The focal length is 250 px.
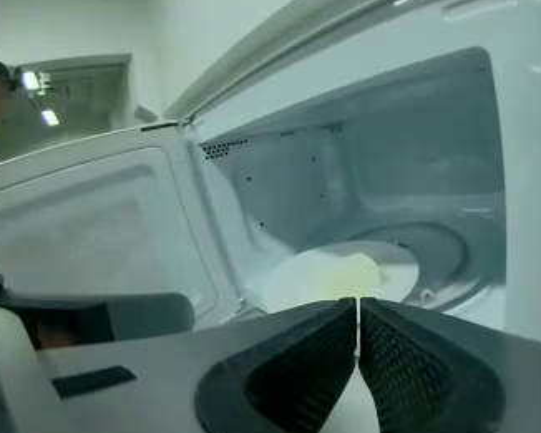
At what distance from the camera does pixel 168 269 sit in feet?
0.970

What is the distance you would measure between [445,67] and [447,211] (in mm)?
307

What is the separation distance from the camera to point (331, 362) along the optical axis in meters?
0.095

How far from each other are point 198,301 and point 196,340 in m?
0.242

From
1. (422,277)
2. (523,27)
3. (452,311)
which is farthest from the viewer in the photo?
(422,277)

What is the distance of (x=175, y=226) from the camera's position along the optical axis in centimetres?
29.0

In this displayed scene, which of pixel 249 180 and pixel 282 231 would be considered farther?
pixel 282 231

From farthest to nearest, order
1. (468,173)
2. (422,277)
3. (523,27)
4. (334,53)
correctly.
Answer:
(468,173) > (422,277) > (334,53) > (523,27)

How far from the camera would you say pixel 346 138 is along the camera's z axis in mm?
422

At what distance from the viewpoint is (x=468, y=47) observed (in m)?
0.059

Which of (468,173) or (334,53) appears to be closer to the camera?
(334,53)

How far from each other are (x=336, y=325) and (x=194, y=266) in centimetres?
23.6

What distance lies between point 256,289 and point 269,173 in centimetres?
15.6

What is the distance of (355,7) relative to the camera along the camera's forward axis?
8.5 centimetres

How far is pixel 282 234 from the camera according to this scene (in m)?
0.377

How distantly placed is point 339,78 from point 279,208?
0.277m

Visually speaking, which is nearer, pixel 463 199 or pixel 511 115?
pixel 511 115

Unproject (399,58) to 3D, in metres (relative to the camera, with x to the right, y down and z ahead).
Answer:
(0.051, -0.067, 0.083)

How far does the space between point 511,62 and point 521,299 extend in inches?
4.16

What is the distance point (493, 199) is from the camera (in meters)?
0.257

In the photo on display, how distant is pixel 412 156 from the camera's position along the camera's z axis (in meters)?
0.339

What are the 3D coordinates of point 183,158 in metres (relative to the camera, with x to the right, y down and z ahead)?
(-0.097, -0.060, 0.281)

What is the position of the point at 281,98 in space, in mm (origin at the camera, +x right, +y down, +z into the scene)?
(4, -74, 151)
